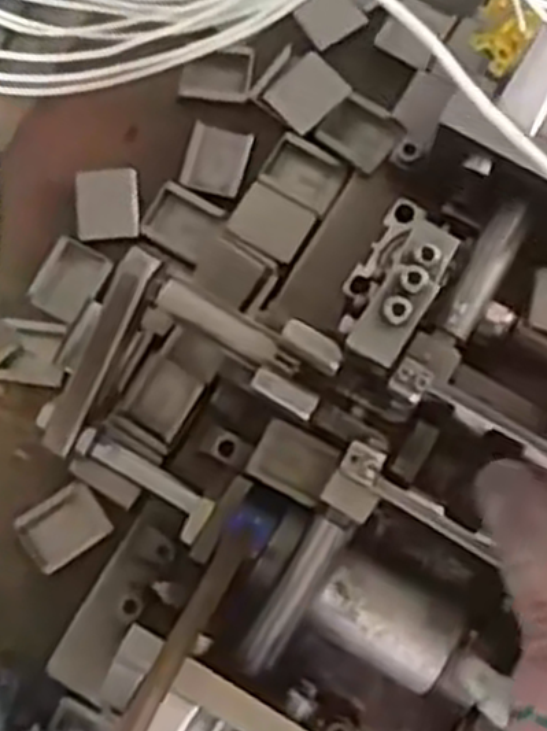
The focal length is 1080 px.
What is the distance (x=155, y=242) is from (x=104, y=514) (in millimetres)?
119

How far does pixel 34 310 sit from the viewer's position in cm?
47.4

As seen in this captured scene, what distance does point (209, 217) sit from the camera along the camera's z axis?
0.473 meters

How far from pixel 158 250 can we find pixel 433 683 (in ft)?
0.698

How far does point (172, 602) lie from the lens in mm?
440

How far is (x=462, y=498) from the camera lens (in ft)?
1.429

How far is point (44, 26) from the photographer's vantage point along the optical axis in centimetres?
46.3

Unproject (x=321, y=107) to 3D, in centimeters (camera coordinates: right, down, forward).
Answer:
(2.1, -11.3, 46.7)

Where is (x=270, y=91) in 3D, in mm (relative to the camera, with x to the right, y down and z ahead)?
(-1, -121, 472)

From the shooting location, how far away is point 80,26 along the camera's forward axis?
0.462m

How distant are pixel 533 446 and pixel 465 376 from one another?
0.208 feet

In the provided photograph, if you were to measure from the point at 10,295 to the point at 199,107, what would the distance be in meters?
0.118

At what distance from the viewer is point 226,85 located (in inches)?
18.72

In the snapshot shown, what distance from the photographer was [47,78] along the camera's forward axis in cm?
45.3

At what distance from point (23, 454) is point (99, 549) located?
52 mm

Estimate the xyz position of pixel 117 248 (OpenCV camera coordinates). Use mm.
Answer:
(-67, -51, 469)

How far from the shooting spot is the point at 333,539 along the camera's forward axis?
398 millimetres

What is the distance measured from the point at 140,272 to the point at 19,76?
11.5 cm
